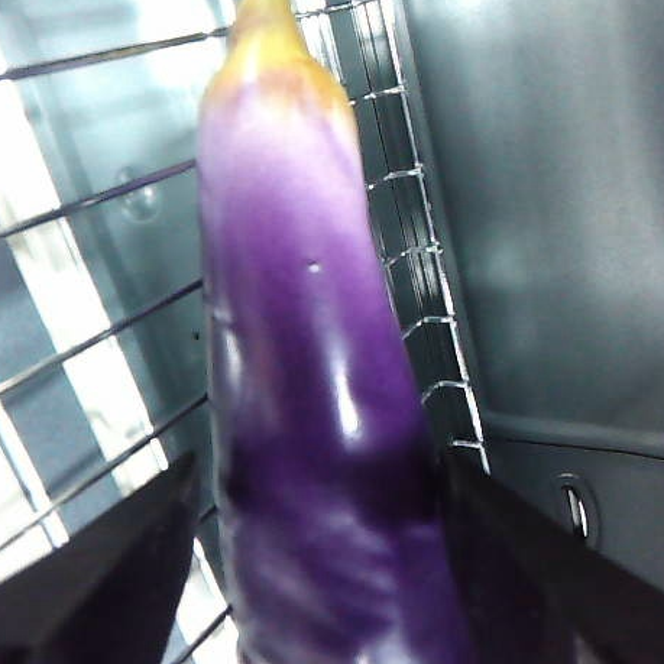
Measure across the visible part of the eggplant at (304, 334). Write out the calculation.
Actual size ≈ 3.3 cm
Edge pixels: (210, 354), (394, 316)
Apparent size = √((394 - 210)² + (354 - 316)²) = 188 px
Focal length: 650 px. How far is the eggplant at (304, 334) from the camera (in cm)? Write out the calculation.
Distance = focal length × actual size / apparent size = 650 × 3.3 / 188 = 11.4 cm
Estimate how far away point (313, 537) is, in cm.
10.8
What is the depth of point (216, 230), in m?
0.110
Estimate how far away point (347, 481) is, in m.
0.107
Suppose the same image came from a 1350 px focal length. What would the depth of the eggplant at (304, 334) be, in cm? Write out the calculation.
Distance = focal length × actual size / apparent size = 1350 × 3.3 / 188 = 23.7 cm
